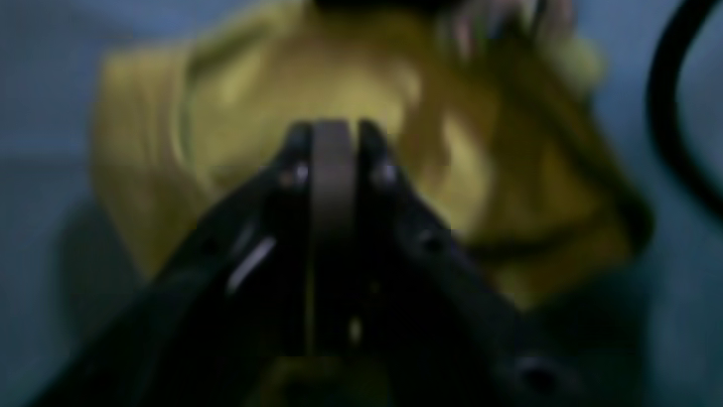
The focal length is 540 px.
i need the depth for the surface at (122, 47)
26.1 centimetres, roughly.

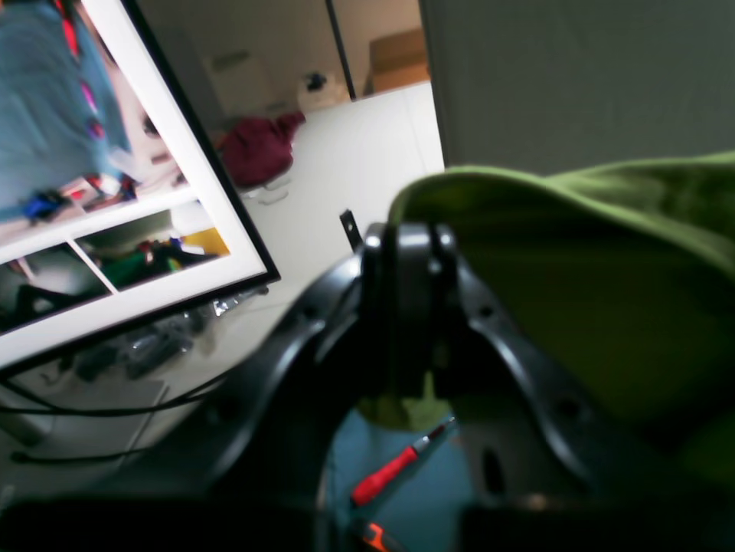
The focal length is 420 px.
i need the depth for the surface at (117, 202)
39.7 centimetres, roughly.

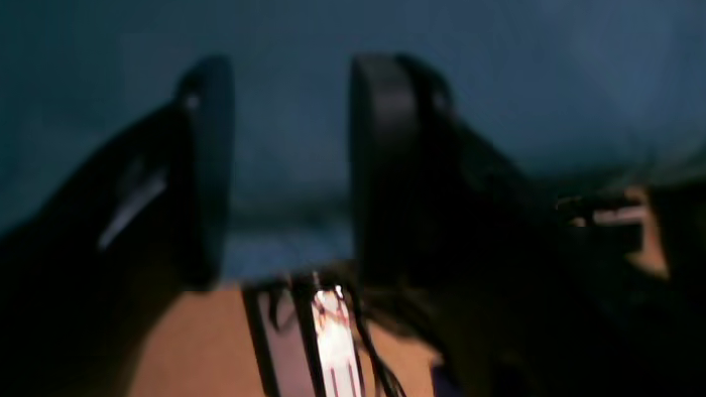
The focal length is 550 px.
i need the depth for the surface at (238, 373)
94.9 centimetres, roughly.

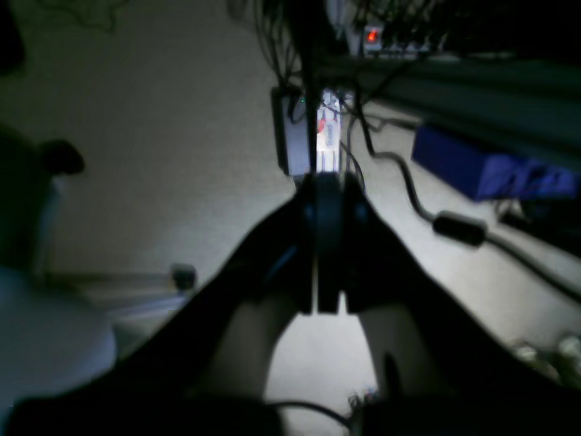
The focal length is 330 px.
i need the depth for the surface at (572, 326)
136.2 centimetres, roughly.

